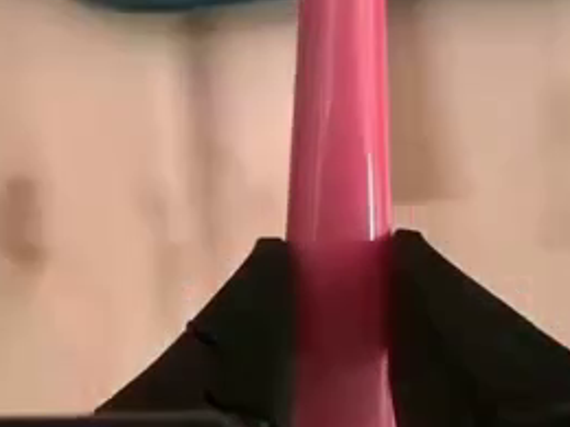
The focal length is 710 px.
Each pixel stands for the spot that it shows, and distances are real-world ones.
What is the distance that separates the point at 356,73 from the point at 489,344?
0.047 meters

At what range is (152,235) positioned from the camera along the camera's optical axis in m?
0.242

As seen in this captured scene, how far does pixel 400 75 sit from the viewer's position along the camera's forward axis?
23.1 cm

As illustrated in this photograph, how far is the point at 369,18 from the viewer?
4.18 inches

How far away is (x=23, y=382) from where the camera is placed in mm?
249

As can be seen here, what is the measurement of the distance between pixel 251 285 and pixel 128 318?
0.548 feet

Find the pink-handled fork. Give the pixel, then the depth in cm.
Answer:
(343,79), 10.4 cm

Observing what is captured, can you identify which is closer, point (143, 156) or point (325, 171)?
point (325, 171)

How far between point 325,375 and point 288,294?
0.018 metres

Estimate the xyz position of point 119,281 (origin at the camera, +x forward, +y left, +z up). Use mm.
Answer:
(243, 57, -23)

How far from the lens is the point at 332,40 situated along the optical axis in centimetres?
10.5

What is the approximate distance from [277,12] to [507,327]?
0.177 metres

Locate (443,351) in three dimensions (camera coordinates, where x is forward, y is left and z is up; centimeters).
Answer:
(7.2, -1.6, -1.3)

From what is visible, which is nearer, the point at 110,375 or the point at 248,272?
the point at 248,272

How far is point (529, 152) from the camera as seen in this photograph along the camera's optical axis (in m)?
0.229

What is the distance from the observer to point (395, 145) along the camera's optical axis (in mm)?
233

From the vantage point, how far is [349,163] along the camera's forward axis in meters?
0.101
